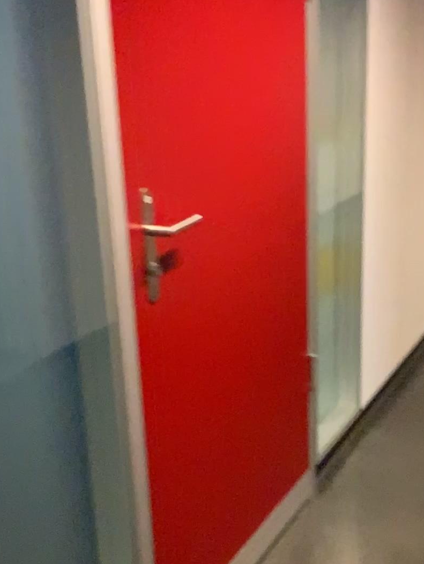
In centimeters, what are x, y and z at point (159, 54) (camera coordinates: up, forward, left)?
(44, 172, 10)

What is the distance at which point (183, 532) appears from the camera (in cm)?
201

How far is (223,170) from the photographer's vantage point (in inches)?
79.5

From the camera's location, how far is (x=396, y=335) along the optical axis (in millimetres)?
3628

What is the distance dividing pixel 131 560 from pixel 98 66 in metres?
1.01

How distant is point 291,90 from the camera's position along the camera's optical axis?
7.72ft

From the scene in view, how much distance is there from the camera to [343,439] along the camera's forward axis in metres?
3.06

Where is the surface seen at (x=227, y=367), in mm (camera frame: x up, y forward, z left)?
(-213, 2133, -39)

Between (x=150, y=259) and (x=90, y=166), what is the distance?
26 centimetres

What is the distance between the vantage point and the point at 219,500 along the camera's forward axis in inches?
85.7

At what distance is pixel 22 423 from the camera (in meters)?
1.58

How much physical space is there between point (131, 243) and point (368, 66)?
1.53m

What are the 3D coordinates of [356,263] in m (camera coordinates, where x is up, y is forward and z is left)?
(0.06, 2.97, -0.50)

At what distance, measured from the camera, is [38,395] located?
162 centimetres

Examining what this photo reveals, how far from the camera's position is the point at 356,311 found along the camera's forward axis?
3.03m
